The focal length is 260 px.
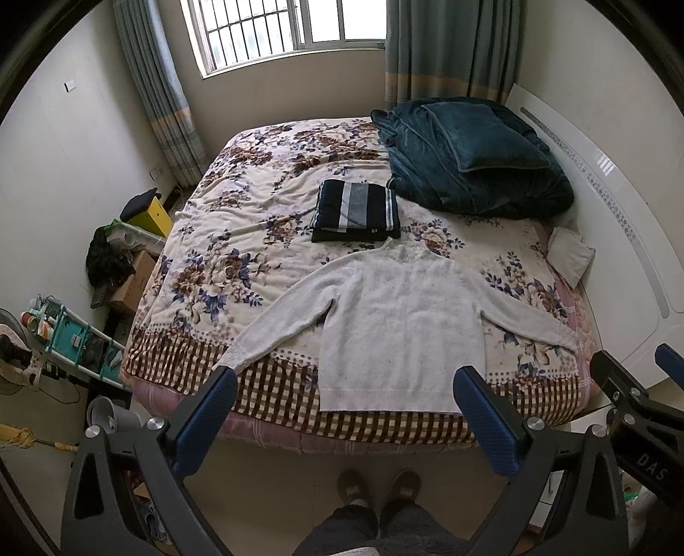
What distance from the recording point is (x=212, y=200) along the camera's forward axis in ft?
3.11

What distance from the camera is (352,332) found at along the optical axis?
0.60 metres

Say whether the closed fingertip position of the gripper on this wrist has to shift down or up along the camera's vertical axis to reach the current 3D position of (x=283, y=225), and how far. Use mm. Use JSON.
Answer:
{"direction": "up", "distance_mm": 234}

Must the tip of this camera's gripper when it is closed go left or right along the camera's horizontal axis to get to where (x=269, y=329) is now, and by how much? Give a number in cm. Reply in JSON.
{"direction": "left", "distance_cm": 17.9}

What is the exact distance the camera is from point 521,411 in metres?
0.46

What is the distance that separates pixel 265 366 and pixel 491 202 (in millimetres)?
809

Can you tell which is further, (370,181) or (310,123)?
(310,123)

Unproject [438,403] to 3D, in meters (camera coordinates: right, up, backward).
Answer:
(0.199, -0.244, -0.496)

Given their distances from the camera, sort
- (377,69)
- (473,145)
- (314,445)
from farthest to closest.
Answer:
1. (377,69)
2. (473,145)
3. (314,445)

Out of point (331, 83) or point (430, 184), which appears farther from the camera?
point (331, 83)

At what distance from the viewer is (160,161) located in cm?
146.3

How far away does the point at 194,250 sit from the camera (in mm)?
792

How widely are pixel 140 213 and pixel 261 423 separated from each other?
140.8cm

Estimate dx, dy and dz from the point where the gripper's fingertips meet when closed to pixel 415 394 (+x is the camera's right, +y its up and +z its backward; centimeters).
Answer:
(15.1, -19.0, -38.2)

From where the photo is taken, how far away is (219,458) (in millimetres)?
772

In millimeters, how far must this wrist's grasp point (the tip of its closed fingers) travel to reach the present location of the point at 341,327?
474

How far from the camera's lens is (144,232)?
1.14 meters

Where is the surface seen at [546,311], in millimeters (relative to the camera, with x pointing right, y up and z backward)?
(591, -69, -603)

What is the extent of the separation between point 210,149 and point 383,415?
200.1 centimetres

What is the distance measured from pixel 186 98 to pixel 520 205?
2.01 metres

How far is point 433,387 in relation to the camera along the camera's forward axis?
516mm

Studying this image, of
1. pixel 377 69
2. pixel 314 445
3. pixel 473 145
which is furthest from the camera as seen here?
pixel 377 69

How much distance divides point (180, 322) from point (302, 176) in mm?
678

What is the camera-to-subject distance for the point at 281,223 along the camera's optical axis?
818mm

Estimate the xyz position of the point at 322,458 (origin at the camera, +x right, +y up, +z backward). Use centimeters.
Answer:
(-7.4, -59.1, -78.0)

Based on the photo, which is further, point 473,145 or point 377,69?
point 377,69

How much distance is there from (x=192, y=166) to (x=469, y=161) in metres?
1.81
